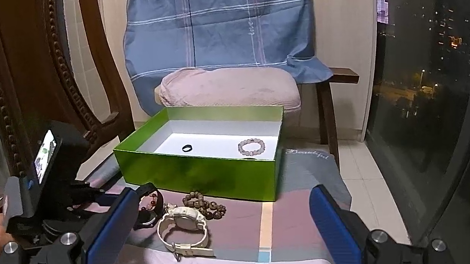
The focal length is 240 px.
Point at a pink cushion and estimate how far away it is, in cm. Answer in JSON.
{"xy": [229, 91], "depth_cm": 58.3}
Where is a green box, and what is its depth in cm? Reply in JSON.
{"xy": [198, 171], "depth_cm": 33.6}
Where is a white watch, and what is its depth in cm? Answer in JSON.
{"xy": [185, 225], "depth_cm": 28.7}
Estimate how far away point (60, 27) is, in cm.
32.4
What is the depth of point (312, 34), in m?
1.003
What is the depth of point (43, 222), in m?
0.148
